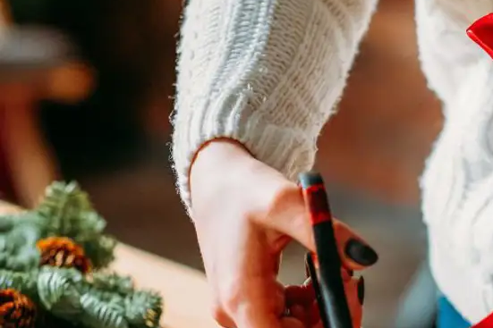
Prompt: Which is nearer to us in this shot, the pine cone located at (63,254) or the scissors located at (336,311)?
Response: The scissors, by the look of it.

